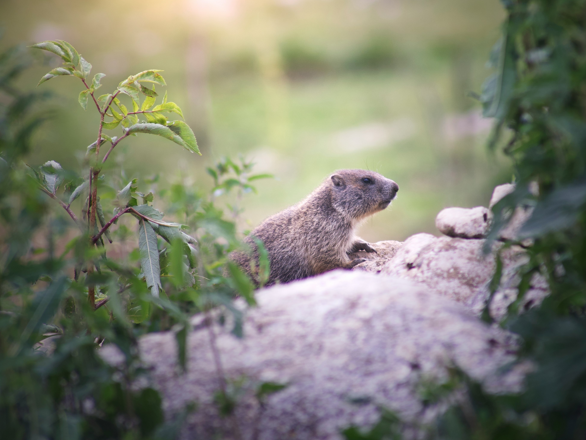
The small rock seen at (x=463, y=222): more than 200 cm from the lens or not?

no

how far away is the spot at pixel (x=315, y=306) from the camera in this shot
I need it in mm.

622 mm

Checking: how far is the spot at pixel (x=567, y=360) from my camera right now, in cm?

45.9 cm

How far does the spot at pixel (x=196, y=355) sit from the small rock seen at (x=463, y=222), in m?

0.409 m

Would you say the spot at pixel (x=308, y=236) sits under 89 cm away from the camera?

no

